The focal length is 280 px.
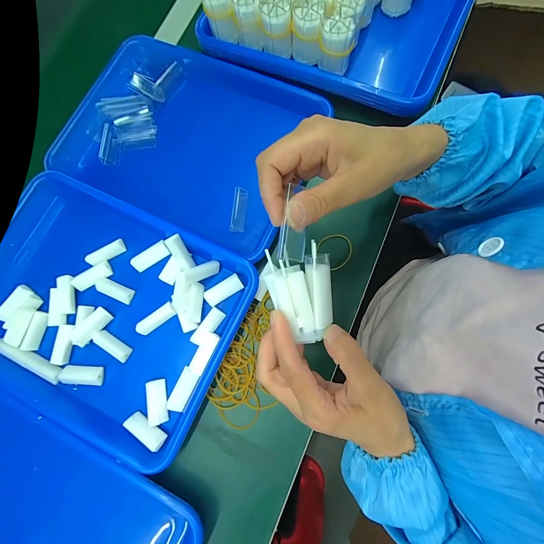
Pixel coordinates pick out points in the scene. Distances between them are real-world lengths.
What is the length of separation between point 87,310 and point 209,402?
0.613ft

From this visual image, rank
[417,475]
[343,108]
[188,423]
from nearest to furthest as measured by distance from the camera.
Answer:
[417,475] < [188,423] < [343,108]

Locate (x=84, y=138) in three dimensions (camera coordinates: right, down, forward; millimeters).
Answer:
(-260, -185, 382)

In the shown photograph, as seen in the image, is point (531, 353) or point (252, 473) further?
point (252, 473)

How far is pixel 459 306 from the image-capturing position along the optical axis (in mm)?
243

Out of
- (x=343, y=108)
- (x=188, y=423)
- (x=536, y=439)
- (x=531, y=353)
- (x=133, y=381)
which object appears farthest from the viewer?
(x=343, y=108)

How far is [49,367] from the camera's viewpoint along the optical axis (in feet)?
1.063

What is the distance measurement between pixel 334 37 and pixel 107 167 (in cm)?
33.3

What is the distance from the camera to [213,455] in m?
0.306

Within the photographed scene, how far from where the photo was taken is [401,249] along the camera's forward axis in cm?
55.9

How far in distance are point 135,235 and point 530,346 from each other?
0.402 metres

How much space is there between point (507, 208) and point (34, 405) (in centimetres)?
55.8

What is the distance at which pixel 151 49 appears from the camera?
0.406 m

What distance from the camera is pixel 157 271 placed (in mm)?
346

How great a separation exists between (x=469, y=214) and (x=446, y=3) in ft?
1.026

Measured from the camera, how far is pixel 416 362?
0.263 m

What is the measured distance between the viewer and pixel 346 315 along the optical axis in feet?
1.131

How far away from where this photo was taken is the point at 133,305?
1.120 ft

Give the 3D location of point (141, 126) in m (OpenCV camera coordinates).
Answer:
(-0.183, -0.204, 0.388)

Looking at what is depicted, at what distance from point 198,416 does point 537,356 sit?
0.305m

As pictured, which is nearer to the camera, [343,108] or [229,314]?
[229,314]

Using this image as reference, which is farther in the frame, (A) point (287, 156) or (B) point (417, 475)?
(B) point (417, 475)

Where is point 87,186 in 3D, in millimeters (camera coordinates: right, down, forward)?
(-240, -111, 359)
